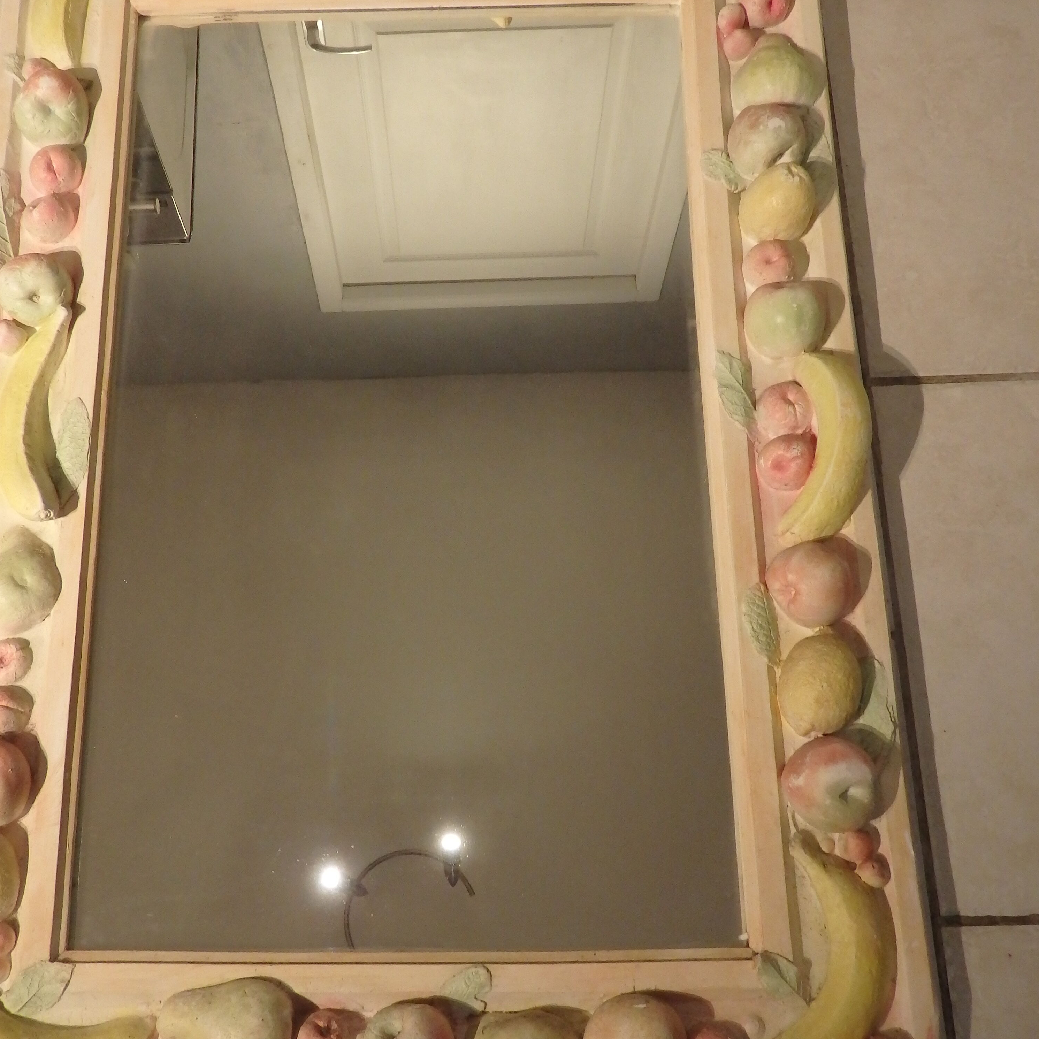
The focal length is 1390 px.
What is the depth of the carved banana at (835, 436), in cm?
102.7
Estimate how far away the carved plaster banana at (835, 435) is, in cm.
102.7
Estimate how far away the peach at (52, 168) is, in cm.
124.9
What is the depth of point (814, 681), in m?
1.049
